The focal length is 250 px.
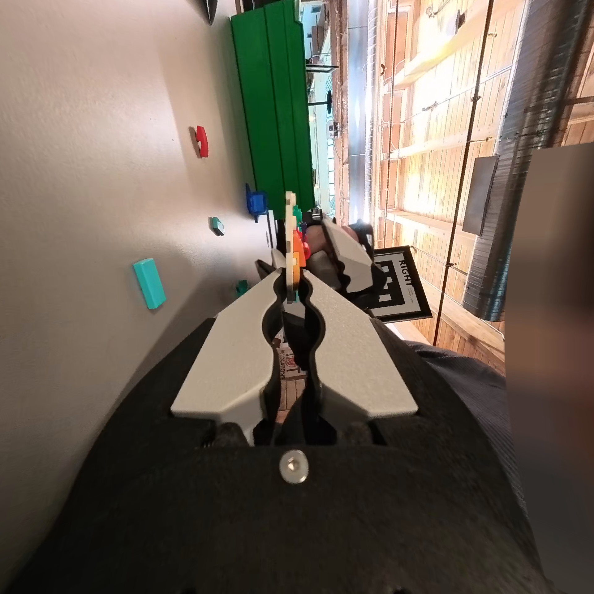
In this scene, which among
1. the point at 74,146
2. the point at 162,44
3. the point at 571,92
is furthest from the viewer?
the point at 571,92

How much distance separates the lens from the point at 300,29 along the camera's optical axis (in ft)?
1.152

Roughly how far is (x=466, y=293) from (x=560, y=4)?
2161 mm

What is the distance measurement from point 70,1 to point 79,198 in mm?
55

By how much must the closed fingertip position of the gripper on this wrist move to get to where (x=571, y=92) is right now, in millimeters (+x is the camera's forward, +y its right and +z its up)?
(1547, 1873, 1376)

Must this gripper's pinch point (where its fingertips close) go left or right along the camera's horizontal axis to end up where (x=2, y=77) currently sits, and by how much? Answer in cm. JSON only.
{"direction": "left", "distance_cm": 5.7}

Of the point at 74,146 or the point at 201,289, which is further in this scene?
the point at 201,289

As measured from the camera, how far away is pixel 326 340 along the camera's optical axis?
0.086 m

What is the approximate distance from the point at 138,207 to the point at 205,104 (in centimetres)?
14.8

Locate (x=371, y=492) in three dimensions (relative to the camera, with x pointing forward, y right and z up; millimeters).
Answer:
(47, 14, -37)

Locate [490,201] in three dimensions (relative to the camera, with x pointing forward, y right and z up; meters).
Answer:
(2.250, 1.745, 0.859)

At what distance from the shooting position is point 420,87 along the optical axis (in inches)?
179.04

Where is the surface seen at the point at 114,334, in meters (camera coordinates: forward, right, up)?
(0.070, -0.051, -0.010)

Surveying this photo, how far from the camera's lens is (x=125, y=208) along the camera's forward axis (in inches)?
3.14

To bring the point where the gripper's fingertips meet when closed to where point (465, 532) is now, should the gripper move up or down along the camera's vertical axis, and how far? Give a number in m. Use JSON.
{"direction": "down", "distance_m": 0.055}

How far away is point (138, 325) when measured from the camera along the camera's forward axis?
80 mm

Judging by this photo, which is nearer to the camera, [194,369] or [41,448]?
[41,448]

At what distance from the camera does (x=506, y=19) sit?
9.036ft

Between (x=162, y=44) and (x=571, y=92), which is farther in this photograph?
(x=571, y=92)

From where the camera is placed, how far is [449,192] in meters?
4.077

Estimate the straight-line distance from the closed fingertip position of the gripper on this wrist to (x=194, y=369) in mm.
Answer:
91

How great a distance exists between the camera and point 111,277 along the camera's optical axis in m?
0.071

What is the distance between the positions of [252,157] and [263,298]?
404 mm

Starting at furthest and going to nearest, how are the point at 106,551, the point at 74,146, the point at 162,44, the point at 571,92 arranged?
the point at 571,92
the point at 162,44
the point at 74,146
the point at 106,551

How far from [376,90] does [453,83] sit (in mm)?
1615

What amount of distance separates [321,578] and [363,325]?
0.220 feet

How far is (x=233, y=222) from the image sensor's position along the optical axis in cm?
23.7
